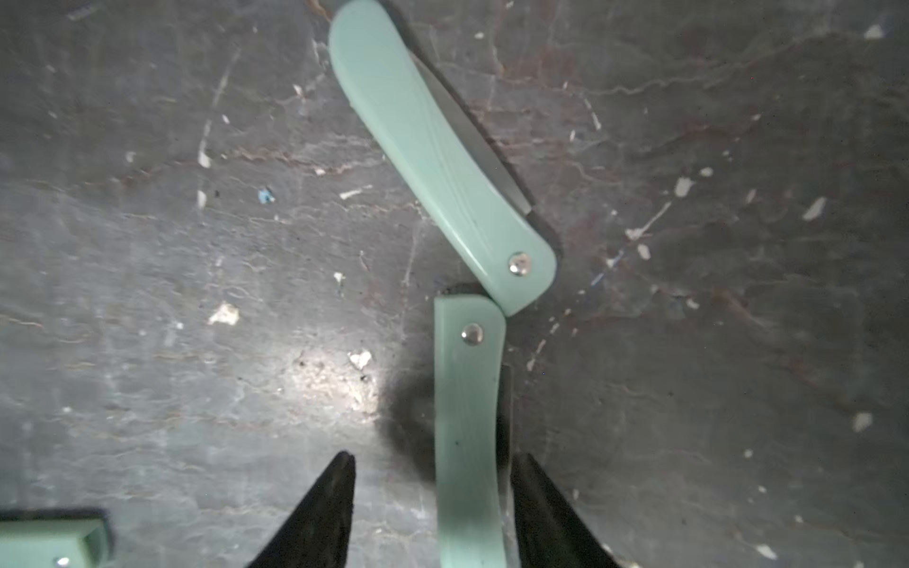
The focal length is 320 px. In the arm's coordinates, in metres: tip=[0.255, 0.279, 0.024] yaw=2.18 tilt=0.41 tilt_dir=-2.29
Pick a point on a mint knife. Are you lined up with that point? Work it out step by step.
Mint knife: pixel (467, 443)
Going straight down, the gripper lands at: (442, 449)
Offset right in the image ≈ 0.009 m
Offset up in the image ≈ 0.002 m
Image right, in the arm's axes = (cos(yaw), sin(yaw)) = (cos(2.18), sin(2.18)) = (-0.572, 0.820)
Image up, in the arm's axes = (-sin(yaw), cos(yaw)) = (-0.820, -0.572)
Move = offset right × image right + offset up × image up = 0.009 × (-0.572, 0.820) + 0.002 × (-0.820, -0.572) = (-0.007, 0.006) m
Goal = tip + move = (0.255, 0.279) + (-0.007, 0.006) = (0.248, 0.285) m
Distance to move = √((-0.007)² + 0.006²) = 0.009 m
Lined up (within 0.02 m)? 0.009 < 0.02, so yes
